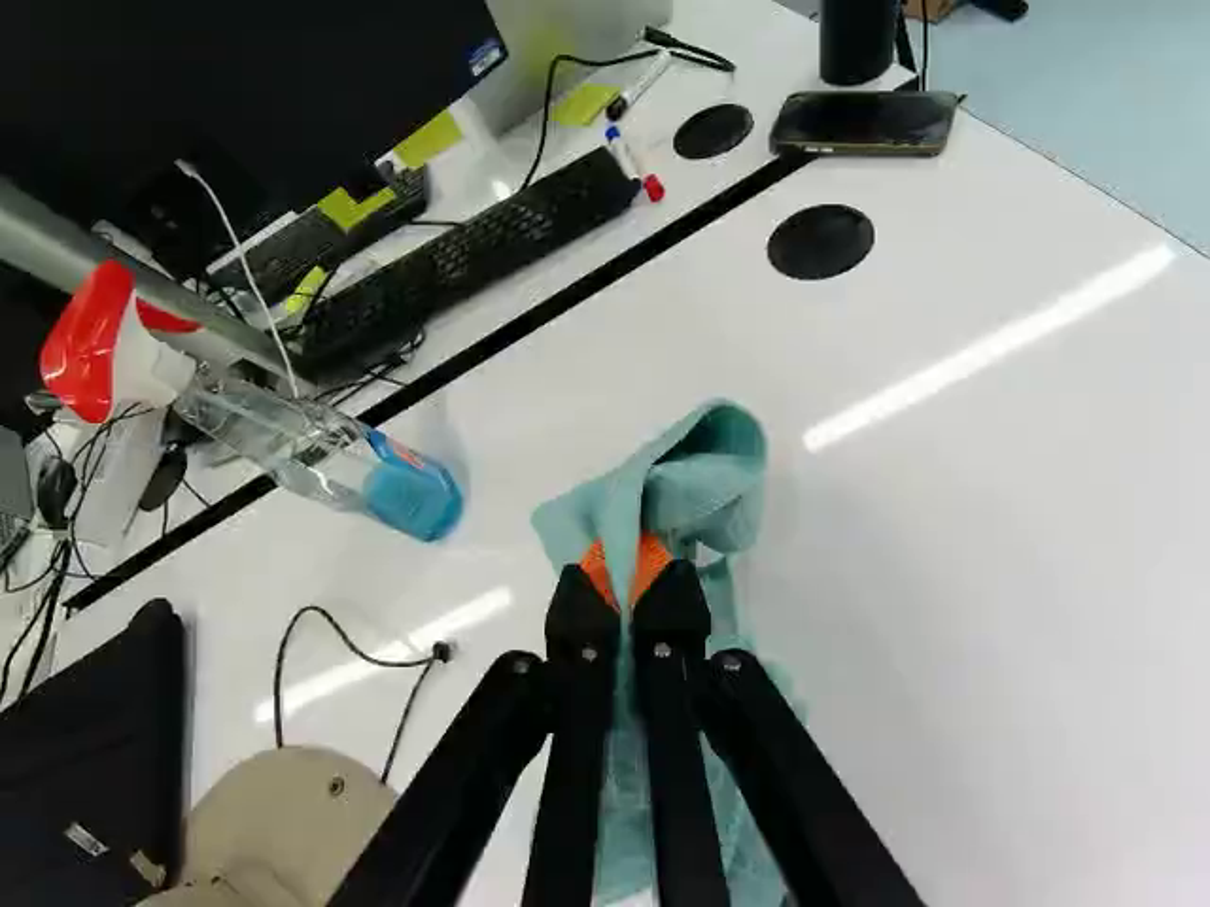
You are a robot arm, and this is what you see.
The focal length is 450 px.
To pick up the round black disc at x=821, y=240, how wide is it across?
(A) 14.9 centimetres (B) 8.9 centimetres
(B)
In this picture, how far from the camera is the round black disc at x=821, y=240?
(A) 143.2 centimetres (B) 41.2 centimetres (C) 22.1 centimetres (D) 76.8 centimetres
(B)
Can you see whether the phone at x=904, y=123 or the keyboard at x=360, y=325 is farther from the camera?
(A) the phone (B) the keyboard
(B)
